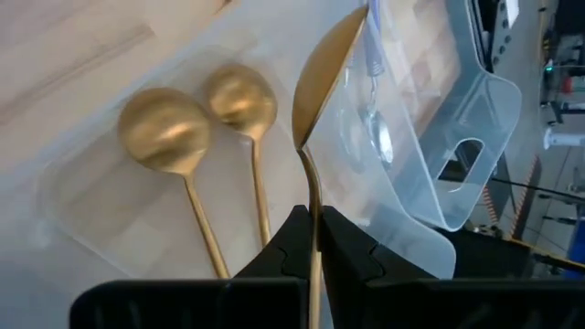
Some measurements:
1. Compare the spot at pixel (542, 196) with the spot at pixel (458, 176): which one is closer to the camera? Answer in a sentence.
It's the spot at pixel (458, 176).
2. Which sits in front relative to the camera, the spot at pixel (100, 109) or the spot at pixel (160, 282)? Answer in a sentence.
The spot at pixel (160, 282) is nearer.
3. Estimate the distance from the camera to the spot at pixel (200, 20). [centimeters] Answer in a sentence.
The spot at pixel (200, 20) sits about 15.2 centimeters away.
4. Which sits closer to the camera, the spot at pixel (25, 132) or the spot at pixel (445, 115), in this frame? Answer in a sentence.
The spot at pixel (25, 132) is closer to the camera.
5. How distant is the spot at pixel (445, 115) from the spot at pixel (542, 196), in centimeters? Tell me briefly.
Straight line: 442.6 centimeters.
